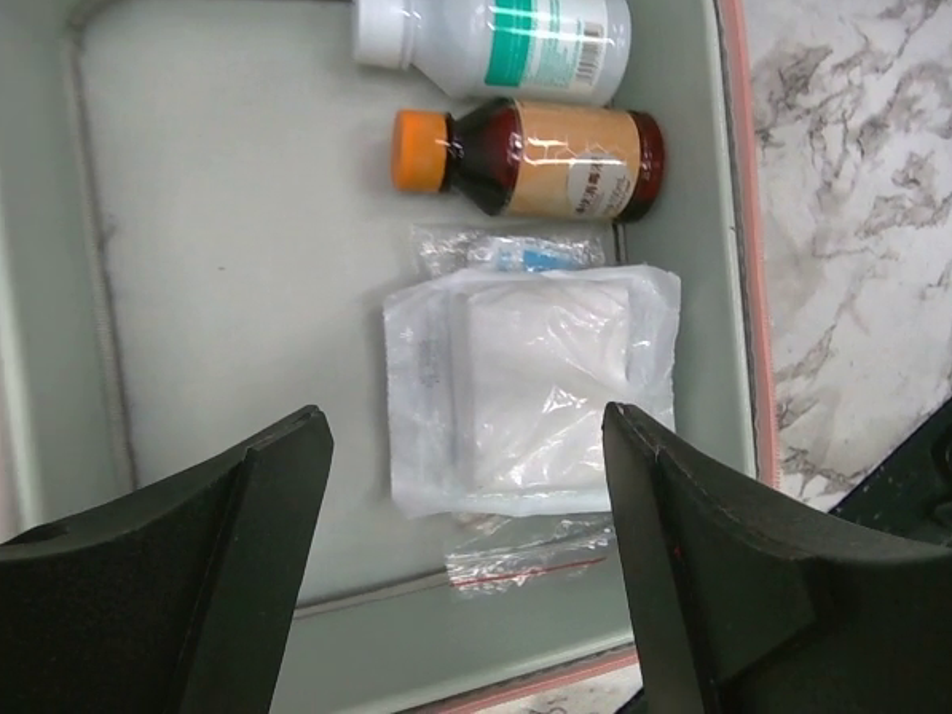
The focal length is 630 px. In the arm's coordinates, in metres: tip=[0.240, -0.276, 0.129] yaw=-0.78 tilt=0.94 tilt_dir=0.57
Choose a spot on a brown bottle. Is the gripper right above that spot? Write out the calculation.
Brown bottle: pixel (538, 160)
Going straight down, the gripper lands at: (401, 396)
Error right in the image ≈ 0.042 m
Error up in the image ≈ 0.085 m
Image right, in the arm's axes = (cos(yaw), sin(yaw)) = (cos(-0.78), sin(-0.78)) = (0.711, -0.703)
Image up, in the arm's axes = (-sin(yaw), cos(yaw)) = (0.703, 0.711)
Move = error right × image right + error up × image up = 0.042 × (0.711, -0.703) + 0.085 × (0.703, 0.711) = (0.090, 0.031) m
New position = tip + move = (0.240, -0.276) + (0.090, 0.031) = (0.330, -0.245) m
Distance to move = √(0.090² + 0.031²) = 0.095 m
Lined up (within 0.02 m)? 0.095 ≥ 0.02, so no
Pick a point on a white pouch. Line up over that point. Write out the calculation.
White pouch: pixel (509, 364)
Going straight down, the gripper lands at: (401, 396)
Error right in the image ≈ 0.033 m
Error up in the image ≈ 0.013 m
Image right, in the arm's axes = (cos(yaw), sin(yaw)) = (cos(-0.78), sin(-0.78)) = (0.711, -0.703)
Image up, in the arm's axes = (-sin(yaw), cos(yaw)) = (0.703, 0.711)
Move = error right × image right + error up × image up = 0.033 × (0.711, -0.703) + 0.013 × (0.703, 0.711) = (0.033, -0.014) m
New position = tip + move = (0.240, -0.276) + (0.033, -0.014) = (0.273, -0.290) m
Distance to move = √(0.033² + (-0.014)²) = 0.036 m
Already lined up (within 0.02 m)? 0.036 ≥ 0.02, so no
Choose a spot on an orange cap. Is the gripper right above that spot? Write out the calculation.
Orange cap: pixel (420, 131)
Going straight down, the gripper lands at: (401, 396)
Error right in the image ≈ 0.001 m
Error up in the image ≈ 0.094 m
Image right, in the arm's axes = (cos(yaw), sin(yaw)) = (cos(-0.78), sin(-0.78)) = (0.711, -0.703)
Image up, in the arm's axes = (-sin(yaw), cos(yaw)) = (0.703, 0.711)
Move = error right × image right + error up × image up = 0.001 × (0.711, -0.703) + 0.094 × (0.703, 0.711) = (0.067, 0.066) m
New position = tip + move = (0.240, -0.276) + (0.067, 0.066) = (0.307, -0.210) m
Distance to move = √(0.067² + 0.066²) = 0.094 m
Lined up (within 0.02 m)? 0.094 ≥ 0.02, so no
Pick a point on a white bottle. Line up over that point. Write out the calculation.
White bottle: pixel (487, 32)
Going straight down, the gripper lands at: (401, 396)
Error right in the image ≈ 0.023 m
Error up in the image ≈ 0.128 m
Image right, in the arm's axes = (cos(yaw), sin(yaw)) = (cos(-0.78), sin(-0.78)) = (0.711, -0.703)
Image up, in the arm's axes = (-sin(yaw), cos(yaw)) = (0.703, 0.711)
Move = error right × image right + error up × image up = 0.023 × (0.711, -0.703) + 0.128 × (0.703, 0.711) = (0.106, 0.075) m
New position = tip + move = (0.240, -0.276) + (0.106, 0.075) = (0.346, -0.201) m
Distance to move = √(0.106² + 0.075²) = 0.130 m
Already lined up (within 0.02 m)? 0.130 ≥ 0.02, so no
